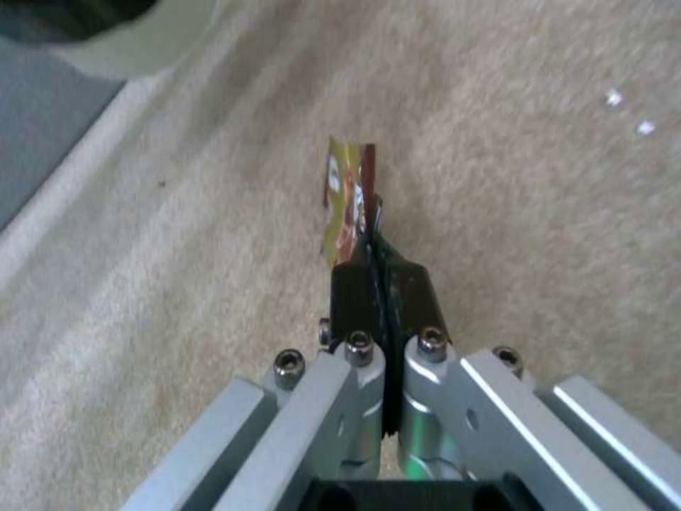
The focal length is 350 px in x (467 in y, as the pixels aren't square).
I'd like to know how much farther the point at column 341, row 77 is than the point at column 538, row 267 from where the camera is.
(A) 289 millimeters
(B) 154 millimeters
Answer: (B)
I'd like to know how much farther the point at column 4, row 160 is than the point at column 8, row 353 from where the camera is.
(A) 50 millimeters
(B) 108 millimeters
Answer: (B)
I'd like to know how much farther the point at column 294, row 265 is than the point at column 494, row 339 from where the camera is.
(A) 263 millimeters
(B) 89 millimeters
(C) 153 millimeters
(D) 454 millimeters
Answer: (B)
